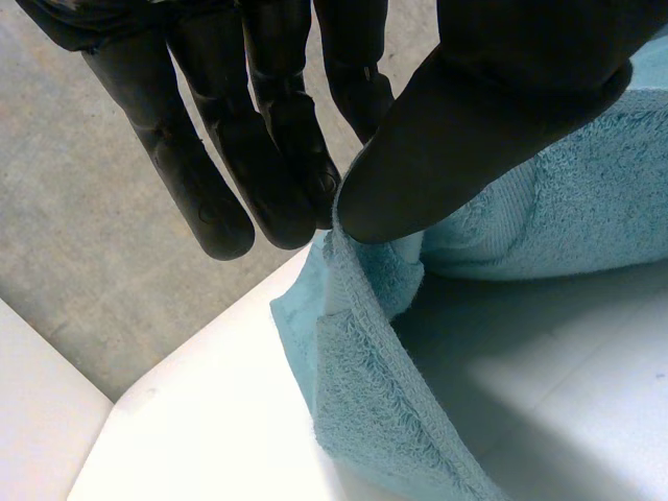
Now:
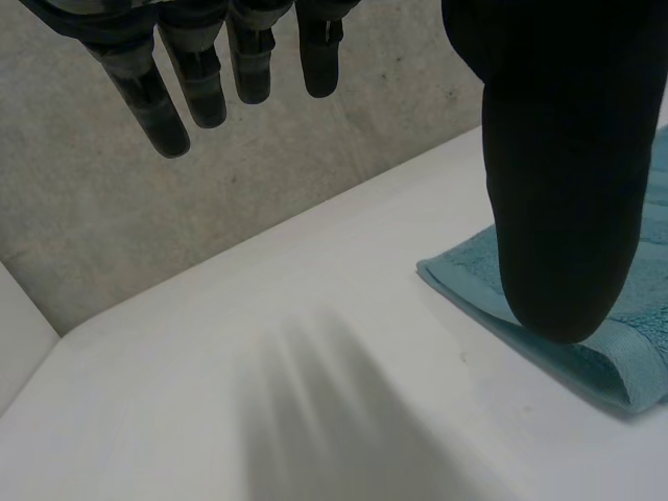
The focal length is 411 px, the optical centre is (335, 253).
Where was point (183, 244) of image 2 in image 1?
[215, 286]
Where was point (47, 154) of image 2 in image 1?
[69, 225]
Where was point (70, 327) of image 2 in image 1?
[121, 391]
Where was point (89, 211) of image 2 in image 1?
[118, 272]
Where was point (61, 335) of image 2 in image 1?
[113, 401]
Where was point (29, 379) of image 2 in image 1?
[90, 451]
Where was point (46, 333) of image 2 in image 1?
[99, 401]
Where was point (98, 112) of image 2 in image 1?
[109, 173]
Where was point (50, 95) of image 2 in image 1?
[62, 167]
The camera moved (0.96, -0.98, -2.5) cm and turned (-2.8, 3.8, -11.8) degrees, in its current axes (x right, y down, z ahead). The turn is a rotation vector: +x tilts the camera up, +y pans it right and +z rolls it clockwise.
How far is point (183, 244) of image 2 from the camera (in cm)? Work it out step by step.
Same point in image 1: (215, 286)
Lens distortion: small
Corrected for the turn = (215, 286) rotated by (2.8, -3.8, 11.8) degrees = (183, 238)
Disparity in y = 238 − 244 = -6 px, too small to triangulate
Estimated depth ≈ 67.4 cm
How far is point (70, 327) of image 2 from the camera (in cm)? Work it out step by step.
Same point in image 1: (121, 391)
Lens distortion: small
Corrected for the turn = (121, 391) rotated by (2.8, -3.8, 11.8) degrees = (66, 324)
Disparity in x = 66 − 70 = -4 px, too small to triangulate
Estimated depth ≈ 64.6 cm
